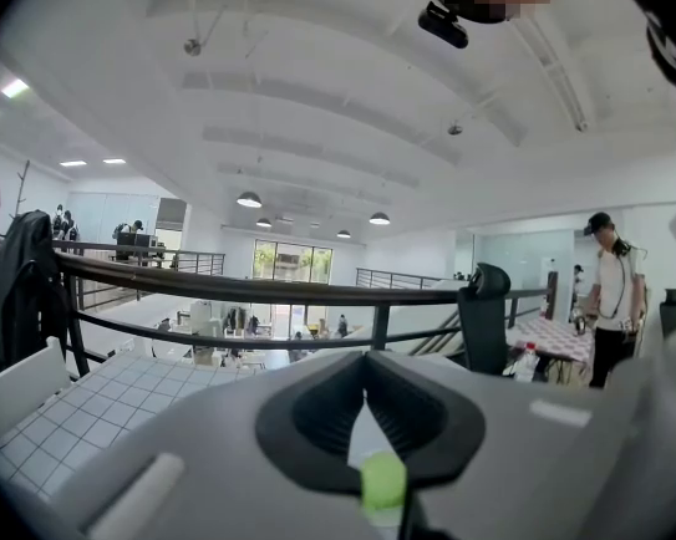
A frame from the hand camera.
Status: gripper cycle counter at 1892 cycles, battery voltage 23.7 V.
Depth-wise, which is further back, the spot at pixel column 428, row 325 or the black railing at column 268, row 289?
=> the spot at pixel column 428, row 325
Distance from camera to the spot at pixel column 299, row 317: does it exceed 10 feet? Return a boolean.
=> true
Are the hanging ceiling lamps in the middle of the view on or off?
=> The hanging lamps appear to be lit.
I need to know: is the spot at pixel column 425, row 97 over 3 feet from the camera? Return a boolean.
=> true
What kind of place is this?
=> It is a bright, white-walled indoor space with an upper level overlooking a work area below.
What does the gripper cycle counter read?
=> The gripper cycle counter reads 1892 cycles.
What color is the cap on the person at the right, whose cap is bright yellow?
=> Black
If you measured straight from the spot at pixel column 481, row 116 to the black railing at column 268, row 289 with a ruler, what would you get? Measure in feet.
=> 11.6 feet
